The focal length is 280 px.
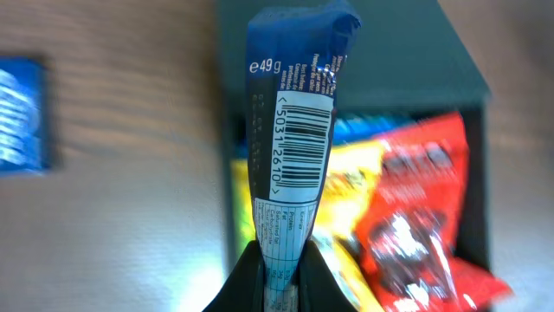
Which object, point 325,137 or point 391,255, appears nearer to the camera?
point 325,137

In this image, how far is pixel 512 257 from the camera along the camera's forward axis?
32.5 centimetres

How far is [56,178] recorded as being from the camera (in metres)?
0.210

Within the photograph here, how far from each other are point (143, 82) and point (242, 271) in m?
0.204

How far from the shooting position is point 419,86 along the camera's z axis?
200 mm

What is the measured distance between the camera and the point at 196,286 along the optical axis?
23.7cm

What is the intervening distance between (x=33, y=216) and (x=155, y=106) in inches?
4.74

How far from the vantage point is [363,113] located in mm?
224

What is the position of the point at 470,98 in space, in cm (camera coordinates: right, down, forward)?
(14.1, -4.3, 20.5)

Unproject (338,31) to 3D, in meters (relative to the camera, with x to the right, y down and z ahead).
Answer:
(0.017, -0.036, 0.081)

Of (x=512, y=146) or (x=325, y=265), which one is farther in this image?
(x=512, y=146)

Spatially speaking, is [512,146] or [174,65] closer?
[174,65]

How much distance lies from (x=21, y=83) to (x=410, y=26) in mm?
289

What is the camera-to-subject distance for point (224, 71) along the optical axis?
6.60 inches

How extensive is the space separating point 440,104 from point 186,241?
224mm

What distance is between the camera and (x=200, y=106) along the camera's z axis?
0.237 m

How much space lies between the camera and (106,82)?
8.60 inches
